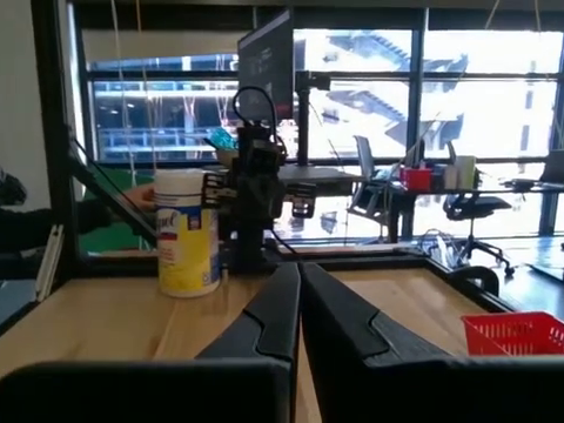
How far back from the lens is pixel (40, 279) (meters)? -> 0.64 m
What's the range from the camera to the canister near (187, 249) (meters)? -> 0.61 m
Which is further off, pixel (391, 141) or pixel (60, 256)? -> pixel (391, 141)
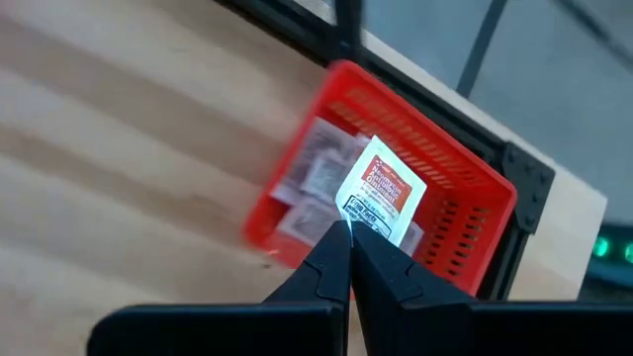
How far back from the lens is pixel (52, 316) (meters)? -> 0.19 m
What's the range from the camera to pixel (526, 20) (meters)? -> 1.23 m
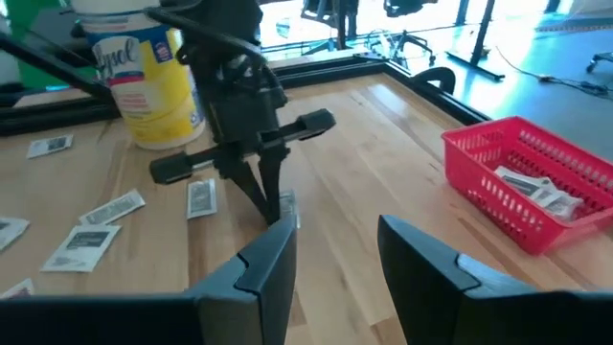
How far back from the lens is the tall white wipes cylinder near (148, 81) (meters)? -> 0.39 m
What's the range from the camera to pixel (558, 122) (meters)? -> 2.04 m
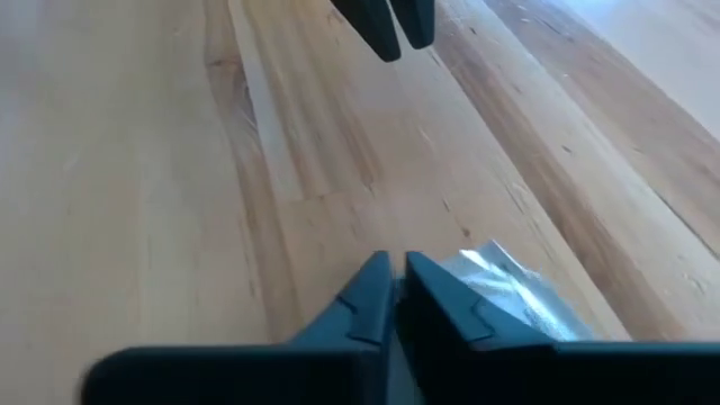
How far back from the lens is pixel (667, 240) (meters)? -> 0.13 m
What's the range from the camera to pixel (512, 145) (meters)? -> 0.15 m
